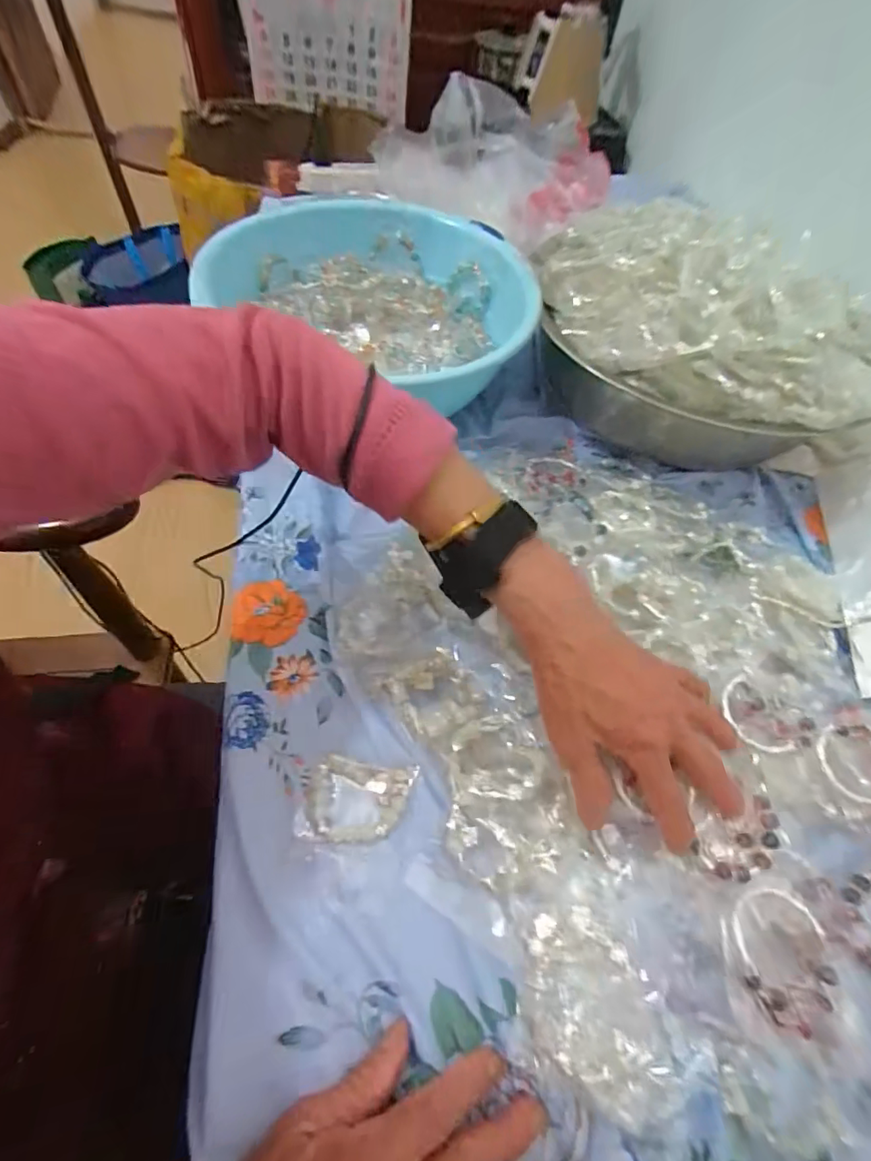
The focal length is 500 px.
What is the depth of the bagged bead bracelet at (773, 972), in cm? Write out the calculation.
Edges: (763, 882), (806, 1039)
True span ≈ 9.1 cm
Span in the image = √((806 − 763)² + (1039 − 882)²) = 163 px
Depth = focal length × true span ÷ span in the image = 500 × 9.1 ÷ 163 = 27.9 cm
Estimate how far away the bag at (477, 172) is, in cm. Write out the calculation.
Edges: (392, 129), (588, 209)
True span ≈ 28.9 cm
Span in the image = √((588 − 392)² + (209 − 129)²) = 212 px
Depth = focal length × true span ÷ span in the image = 500 × 28.9 ÷ 212 = 68.2 cm
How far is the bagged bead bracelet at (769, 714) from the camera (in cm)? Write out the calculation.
Edges: (735, 677), (808, 746)
True span ≈ 7.1 cm
Span in the image = √((808 − 735)² + (746 − 677)²) = 100 px
Depth = focal length × true span ÷ span in the image = 500 × 7.1 ÷ 100 = 35.5 cm
